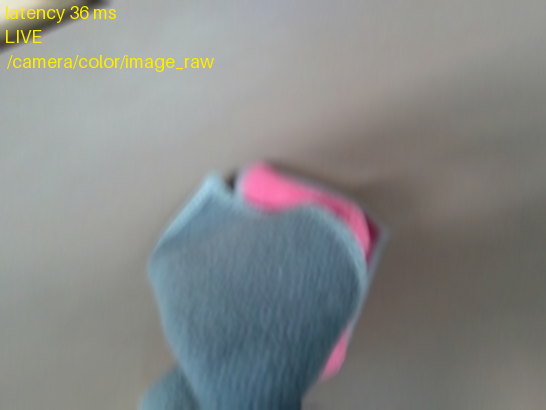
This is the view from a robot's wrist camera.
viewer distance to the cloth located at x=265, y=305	0.12 metres
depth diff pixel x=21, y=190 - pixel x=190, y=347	0.10 metres
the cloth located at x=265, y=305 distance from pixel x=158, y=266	0.04 metres
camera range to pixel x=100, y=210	0.22 metres
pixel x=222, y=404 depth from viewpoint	0.11 metres
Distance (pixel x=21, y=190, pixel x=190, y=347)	0.15 metres
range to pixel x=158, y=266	0.15 metres
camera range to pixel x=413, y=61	0.19 metres
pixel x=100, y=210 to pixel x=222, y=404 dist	0.14 metres
